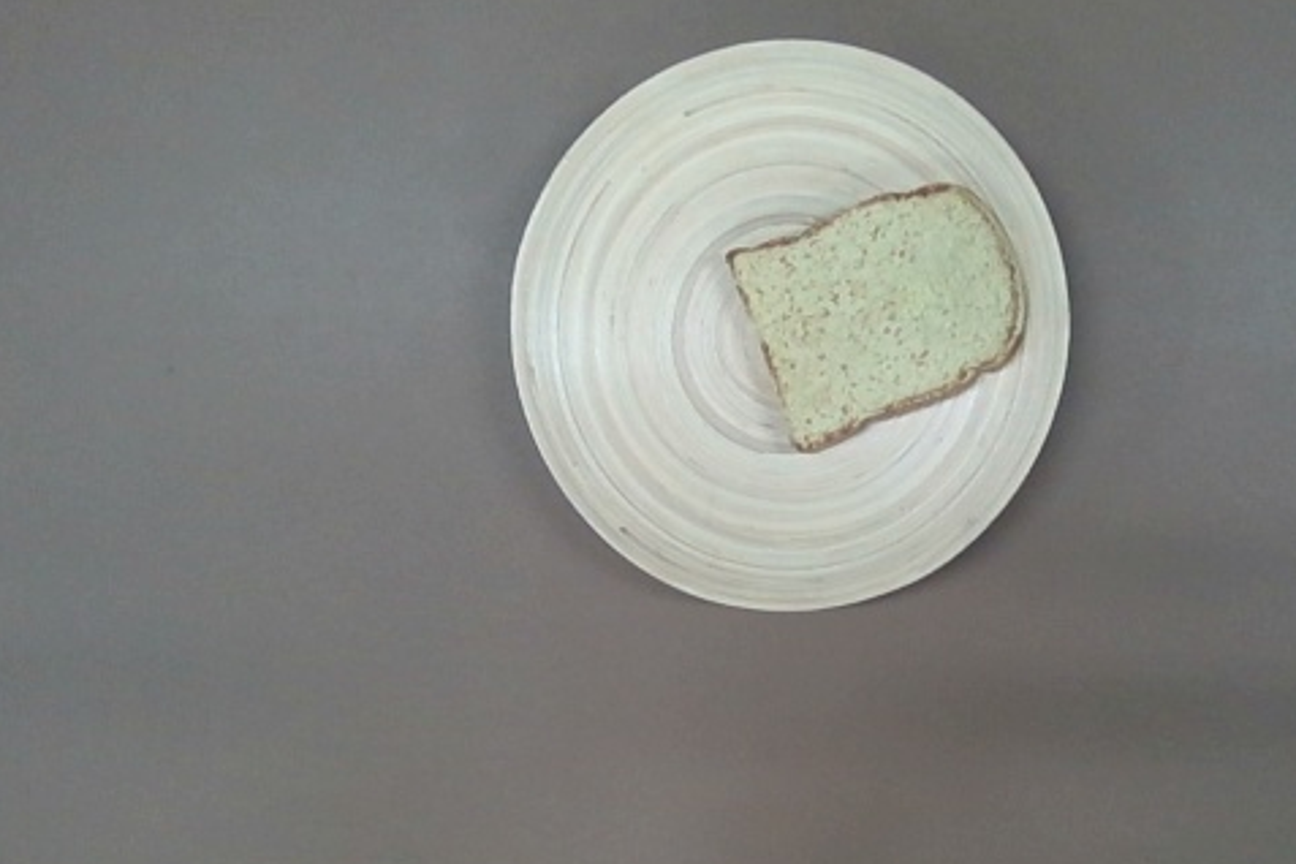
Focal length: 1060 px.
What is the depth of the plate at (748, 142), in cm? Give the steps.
Physical size: about 30.1 cm
Edges: (790, 42), (790, 609)
Size in pixels = 609 - 42 = 567 px
Distance from the camera = focal length * physical size / size in pixels = 1060 * 30.1 / 567 = 56.3 cm
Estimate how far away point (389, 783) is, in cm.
66.1
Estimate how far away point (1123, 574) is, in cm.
62.0
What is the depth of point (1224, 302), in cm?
59.1
